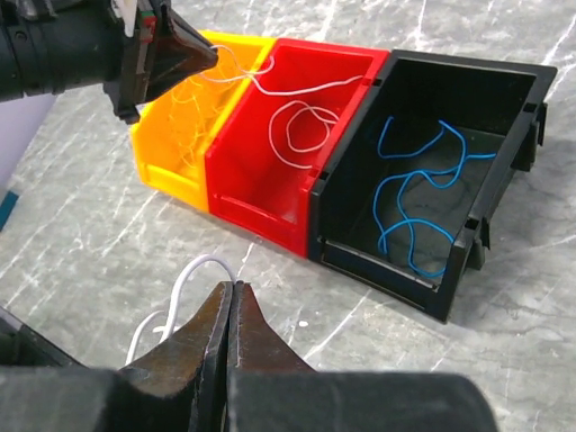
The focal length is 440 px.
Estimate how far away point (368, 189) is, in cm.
38.8
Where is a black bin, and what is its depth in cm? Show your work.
Pixel: (444, 125)
Edges: (369, 282), (480, 60)
Apparent size = √((480 − 369)² + (282 − 60)²) = 248 px
Physical size ≈ 18.0 cm
Depth = focal length × physical size / apparent size = 440 × 18.0 / 248 = 31.9 cm
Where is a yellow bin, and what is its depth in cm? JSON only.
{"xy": [174, 134], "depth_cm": 50.2}
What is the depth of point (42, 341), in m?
0.533
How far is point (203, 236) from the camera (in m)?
0.478
